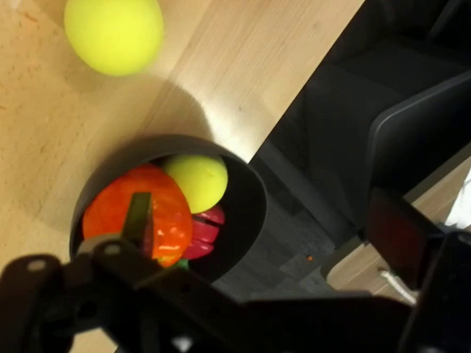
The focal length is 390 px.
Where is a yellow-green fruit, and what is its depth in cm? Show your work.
Pixel: (113, 27)
Edge pixels: (67, 38), (162, 38)
Size in the image = 162 - 67 = 95 px
Actual size: about 5.5 cm
Distance = focal length * actual size / size in the image = 390 * 5.5 / 95 = 22.6 cm
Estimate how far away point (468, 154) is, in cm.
84.9
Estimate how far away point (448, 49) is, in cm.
126.5
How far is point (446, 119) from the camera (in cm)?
115.9
